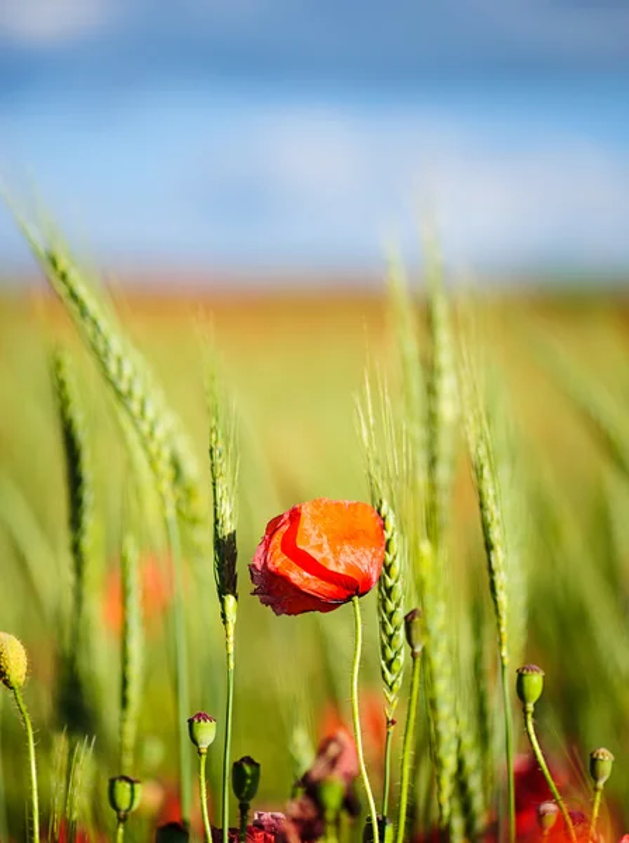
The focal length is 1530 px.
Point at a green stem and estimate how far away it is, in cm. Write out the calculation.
Location: (179, 659)
Edges: (167, 493), (187, 825)
Span in the image = sqrt((187 - 167)^2 + (825 - 493)^2) = 333 px
Physical span: about 10.7 cm
Depth = focal length * physical span / span in the image = 1530 * 10.7 / 333 = 49.2 cm
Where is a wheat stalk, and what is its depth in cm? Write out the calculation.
Location: (149, 436)
Edges: (23, 225), (187, 819)
Span in the image = sqrt((187 - 23)^2 + (819 - 225)^2) = 616 px
Physical span: about 19.6 cm
Depth = focal length * physical span / span in the image = 1530 * 19.6 / 616 = 48.7 cm
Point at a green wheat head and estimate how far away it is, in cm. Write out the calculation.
Location: (79, 545)
Edges: (62, 351), (79, 731)
Span in the image = sqrt((79 - 62)^2 + (731 - 351)^2) = 380 px
Physical span: about 13.2 cm
Depth = focal length * physical span / span in the image = 1530 * 13.2 / 380 = 53.1 cm
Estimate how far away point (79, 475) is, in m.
0.530
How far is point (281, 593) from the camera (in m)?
0.400
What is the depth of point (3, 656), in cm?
38.8
